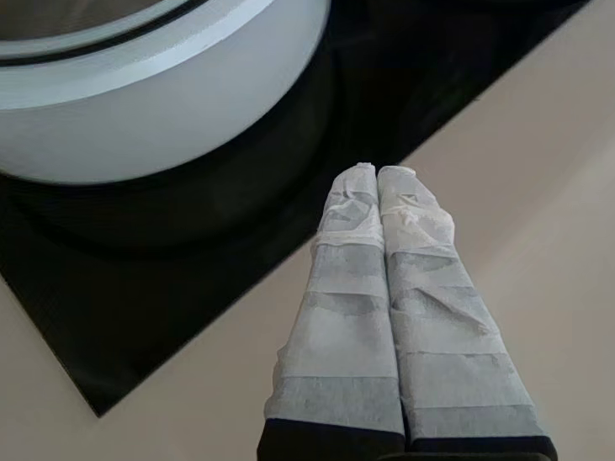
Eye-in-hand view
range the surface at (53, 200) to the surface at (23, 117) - 104 mm
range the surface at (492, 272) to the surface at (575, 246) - 58 mm
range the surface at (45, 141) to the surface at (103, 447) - 175 mm
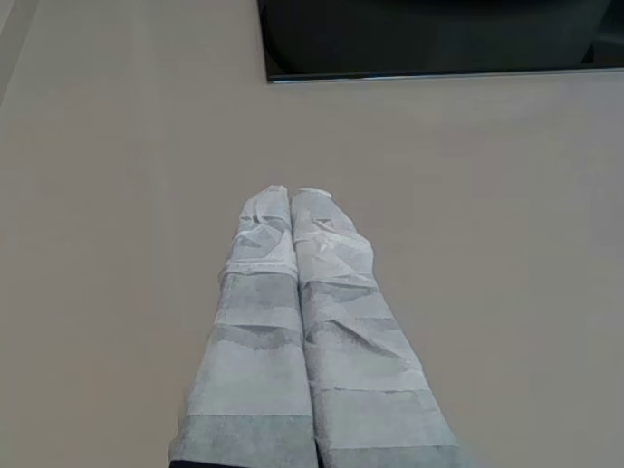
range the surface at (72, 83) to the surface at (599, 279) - 334 mm
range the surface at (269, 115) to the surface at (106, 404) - 205 mm
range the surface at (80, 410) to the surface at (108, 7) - 332 mm
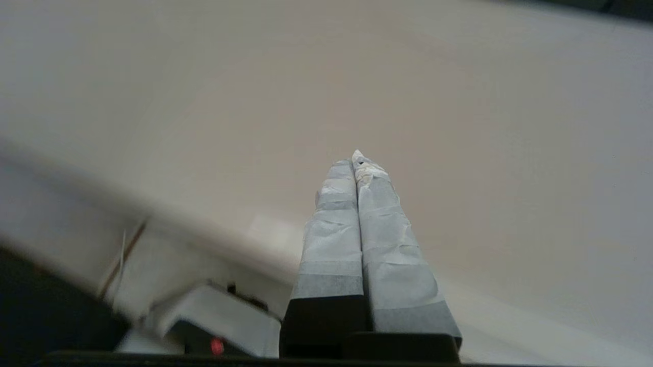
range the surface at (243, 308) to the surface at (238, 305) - 18 mm
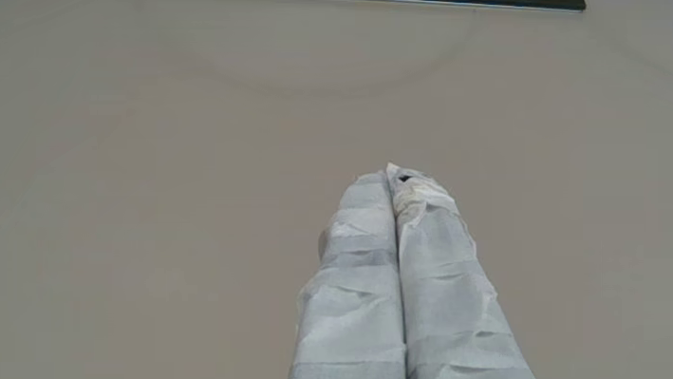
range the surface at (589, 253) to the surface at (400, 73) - 131 mm
